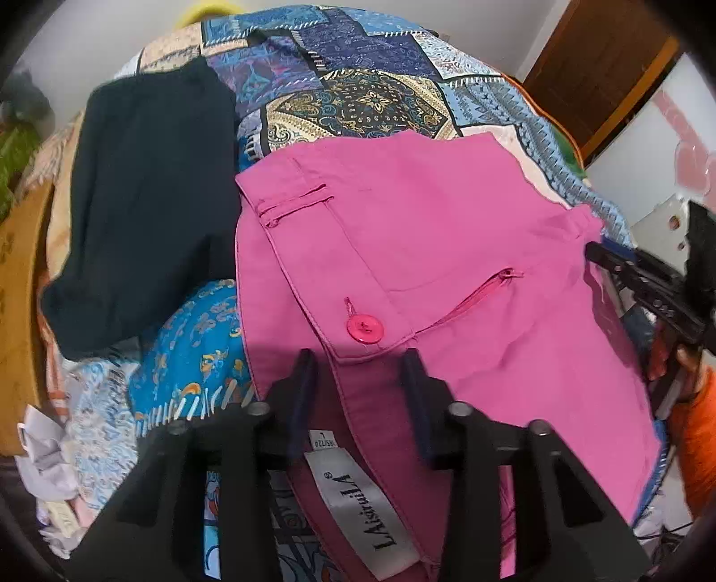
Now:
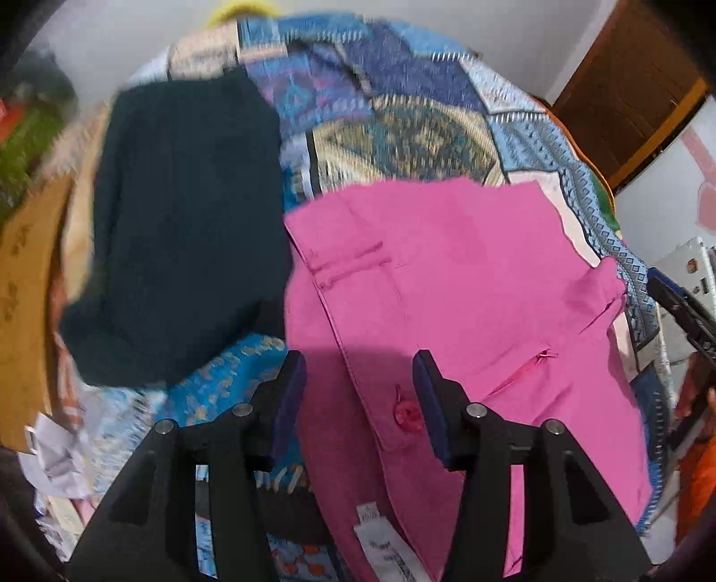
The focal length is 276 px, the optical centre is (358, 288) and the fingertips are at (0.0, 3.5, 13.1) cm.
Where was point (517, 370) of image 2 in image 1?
[479, 288]
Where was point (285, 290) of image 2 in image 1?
[235, 234]
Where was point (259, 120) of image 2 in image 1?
[218, 100]
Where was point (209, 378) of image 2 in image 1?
[170, 328]
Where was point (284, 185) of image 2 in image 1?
[239, 152]
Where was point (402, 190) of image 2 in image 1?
[345, 142]
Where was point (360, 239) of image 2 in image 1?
[305, 183]
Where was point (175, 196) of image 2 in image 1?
[143, 174]
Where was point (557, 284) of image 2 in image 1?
[520, 218]
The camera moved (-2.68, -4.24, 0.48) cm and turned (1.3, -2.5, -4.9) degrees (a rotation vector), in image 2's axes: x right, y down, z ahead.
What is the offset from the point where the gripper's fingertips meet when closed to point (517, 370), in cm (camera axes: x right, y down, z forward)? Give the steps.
Same point in image 1: (479, 288)
Lens distortion: too large to triangulate
Depth ≈ 14.2 cm
Right of the camera ≈ 9.6 cm
Down from the camera ≈ 5.0 cm
From the fingertips = (right, down, depth) - fingertips = (9.6, 5.0, 14.2) - (0.0, 3.5, 13.1) = (9.6, 1.5, 1.1) cm
Would the fingertips close on that exact spot? no
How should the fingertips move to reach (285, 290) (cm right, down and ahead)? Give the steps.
Same point in image 1: (235, 234)
Lens distortion: too large to triangulate
Depth ≈ 16.0 cm
Right of the camera = (x - centre x) · depth / focal length = (285 - 358) · 16.0 / 276 = -4.2 cm
Down from the camera = (y - centre y) · depth / focal length = (290 - 288) · 16.0 / 276 = 0.1 cm
From the fingertips = (right, down, depth) - fingertips = (-4.2, 0.1, 16.0) - (0.0, 3.5, 13.1) = (-4.2, -3.4, 2.9) cm
Would the fingertips close on that exact spot? no
